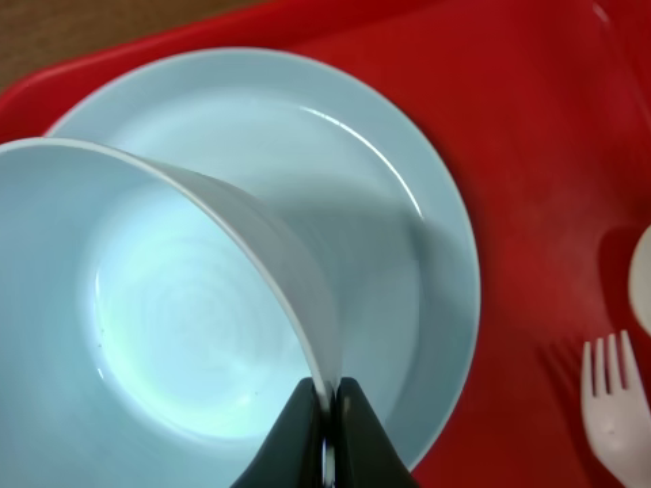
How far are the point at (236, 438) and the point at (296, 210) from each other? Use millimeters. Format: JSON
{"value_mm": 87}

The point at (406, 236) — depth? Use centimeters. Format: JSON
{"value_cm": 17.2}

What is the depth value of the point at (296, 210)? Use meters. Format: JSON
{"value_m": 0.181}

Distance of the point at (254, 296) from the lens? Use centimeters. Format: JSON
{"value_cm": 14.4}

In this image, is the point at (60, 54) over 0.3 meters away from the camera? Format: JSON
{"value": false}

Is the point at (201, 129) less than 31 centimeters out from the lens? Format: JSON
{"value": true}

